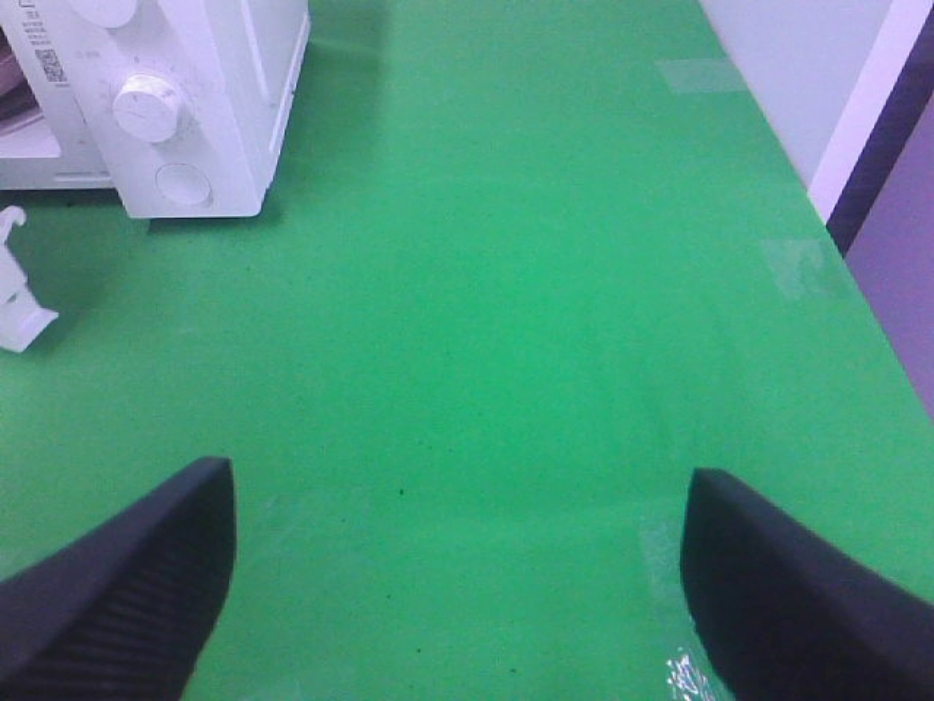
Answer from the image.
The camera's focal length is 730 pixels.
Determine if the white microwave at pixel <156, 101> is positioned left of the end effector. yes
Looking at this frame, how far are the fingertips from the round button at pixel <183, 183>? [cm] Something like 43.7 cm.
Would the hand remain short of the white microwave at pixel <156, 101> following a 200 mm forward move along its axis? yes
